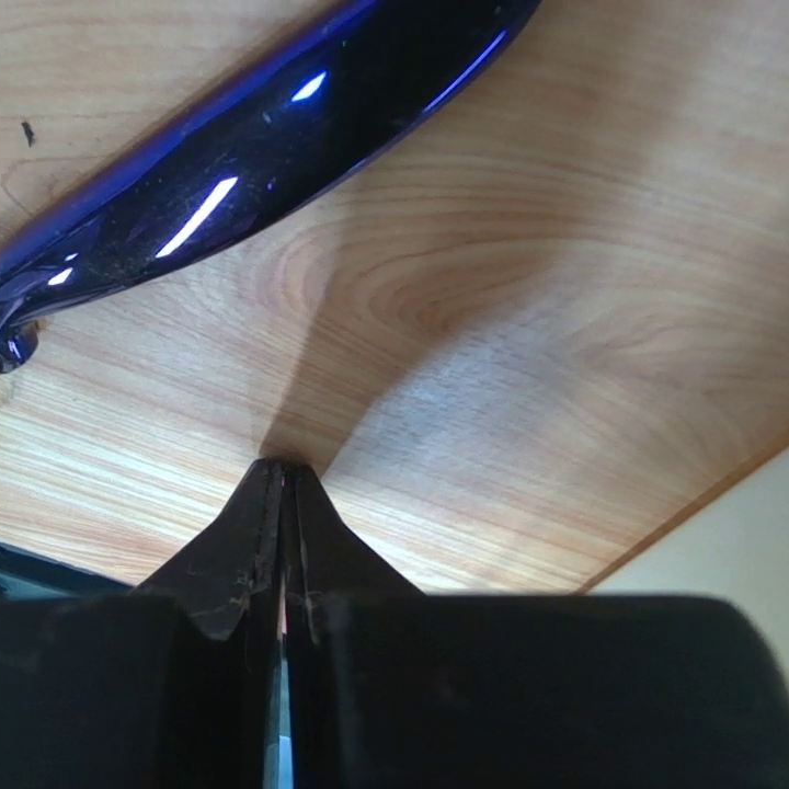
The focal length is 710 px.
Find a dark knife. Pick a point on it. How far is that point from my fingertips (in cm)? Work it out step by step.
Where the fingertips would meet: at (286, 474), depth ≈ 14.9 cm
Dark knife: at (355, 80), depth ≈ 7.5 cm
Forward = object depth − fingertip depth = 7.5 − 14.9 = -7.4 cm
Right of the fingertips ≈ 0.8 cm
Down from the fingertips ≈ -5.0 cm
Distance = √(forward² + right² + down²) = √((-7.4)² + 0.8² + (-5.0)²) = 9.0 cm
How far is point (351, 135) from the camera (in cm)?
7.9
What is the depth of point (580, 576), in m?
0.156
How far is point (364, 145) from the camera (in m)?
0.080
